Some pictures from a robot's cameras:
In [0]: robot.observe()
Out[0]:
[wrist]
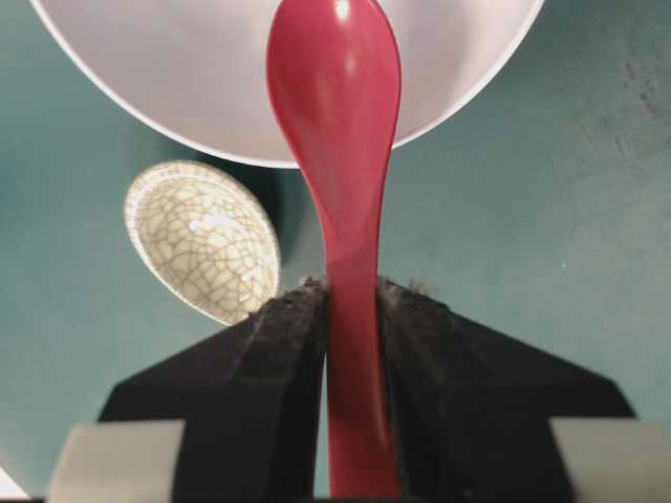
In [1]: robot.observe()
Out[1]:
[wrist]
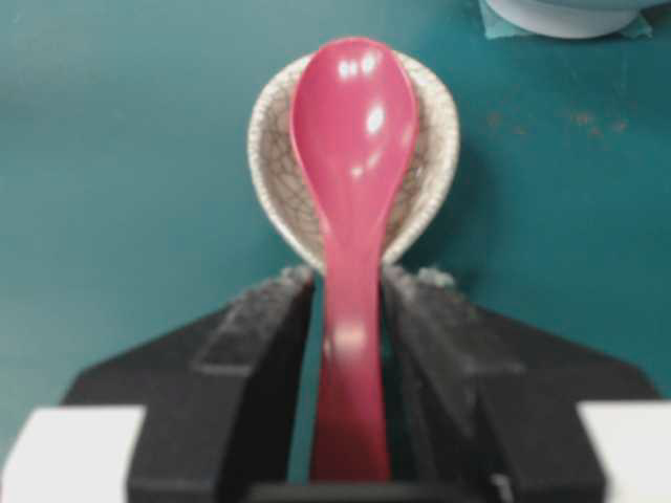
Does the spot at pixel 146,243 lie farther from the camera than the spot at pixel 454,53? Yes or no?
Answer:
no
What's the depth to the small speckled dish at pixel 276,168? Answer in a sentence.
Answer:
From the lens, the small speckled dish at pixel 276,168 is about 23.2 centimetres away.
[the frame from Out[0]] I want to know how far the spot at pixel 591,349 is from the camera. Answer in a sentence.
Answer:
Along the camera's viewing axis, the spot at pixel 591,349 is 32.6 centimetres out.
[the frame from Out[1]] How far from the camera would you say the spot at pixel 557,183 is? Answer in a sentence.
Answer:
The spot at pixel 557,183 appears at a camera distance of 23.9 centimetres.
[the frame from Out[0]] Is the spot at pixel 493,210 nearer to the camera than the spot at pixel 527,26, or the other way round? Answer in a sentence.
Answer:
Of the spot at pixel 527,26 and the spot at pixel 493,210, the shallower in depth is the spot at pixel 527,26.
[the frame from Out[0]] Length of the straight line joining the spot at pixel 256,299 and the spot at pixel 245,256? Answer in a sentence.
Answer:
Going straight from the spot at pixel 256,299 to the spot at pixel 245,256 covers 2.1 centimetres.
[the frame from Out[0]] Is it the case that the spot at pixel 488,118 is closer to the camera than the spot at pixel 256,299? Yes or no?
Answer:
yes
